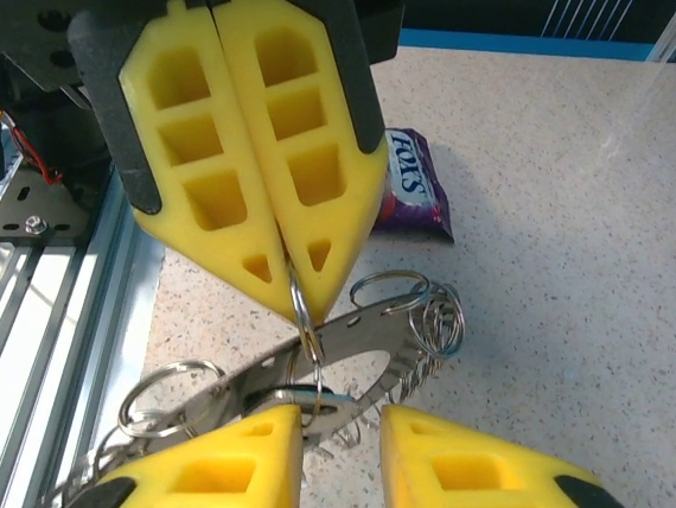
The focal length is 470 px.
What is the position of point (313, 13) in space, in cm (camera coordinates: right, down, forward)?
(-0.5, -4.6, 8.9)

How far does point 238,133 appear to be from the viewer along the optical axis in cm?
8.8

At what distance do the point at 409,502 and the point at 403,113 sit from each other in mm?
480

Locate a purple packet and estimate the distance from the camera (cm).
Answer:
[414, 185], 38.0 cm

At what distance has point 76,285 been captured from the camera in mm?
319

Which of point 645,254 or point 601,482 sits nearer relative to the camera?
point 601,482

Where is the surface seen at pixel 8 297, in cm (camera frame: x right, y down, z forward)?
(-22.0, 2.9, 30.5)

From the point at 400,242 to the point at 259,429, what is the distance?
1.002ft

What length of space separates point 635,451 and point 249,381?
0.28m

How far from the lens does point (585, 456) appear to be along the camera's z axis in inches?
11.03

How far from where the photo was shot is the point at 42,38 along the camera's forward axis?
101 millimetres

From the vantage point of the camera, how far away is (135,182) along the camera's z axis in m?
0.09

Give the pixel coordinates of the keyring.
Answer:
(318, 376)

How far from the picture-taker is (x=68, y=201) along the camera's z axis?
1.167 ft

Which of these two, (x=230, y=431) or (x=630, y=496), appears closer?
(x=230, y=431)

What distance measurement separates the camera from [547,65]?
1.998ft

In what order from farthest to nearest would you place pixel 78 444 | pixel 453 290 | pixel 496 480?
pixel 453 290 → pixel 78 444 → pixel 496 480

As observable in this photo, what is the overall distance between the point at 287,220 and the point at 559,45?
738 millimetres

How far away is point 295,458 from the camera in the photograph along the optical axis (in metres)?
0.08
